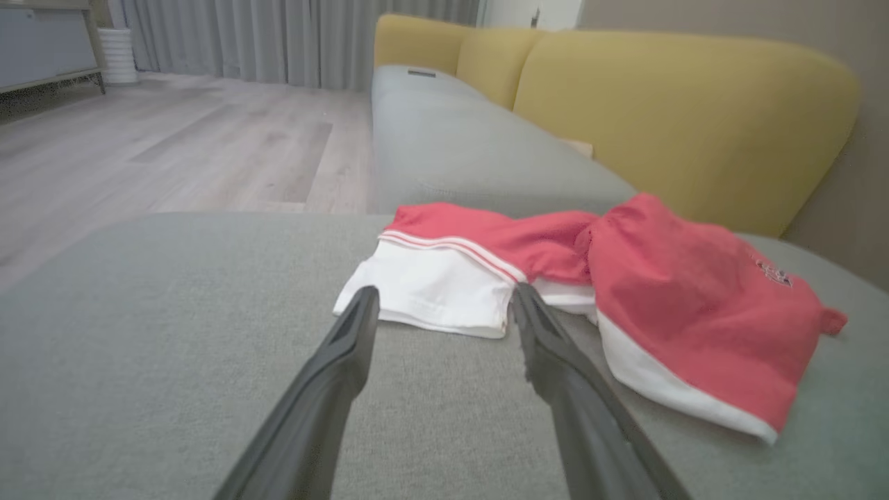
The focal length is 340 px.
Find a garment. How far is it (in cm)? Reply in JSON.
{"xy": [711, 321], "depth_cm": 25.7}
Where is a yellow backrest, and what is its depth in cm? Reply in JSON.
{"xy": [714, 115], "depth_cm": 65.6}
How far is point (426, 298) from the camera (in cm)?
26.5
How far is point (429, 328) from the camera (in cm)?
24.9
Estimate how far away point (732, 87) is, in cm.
62.9
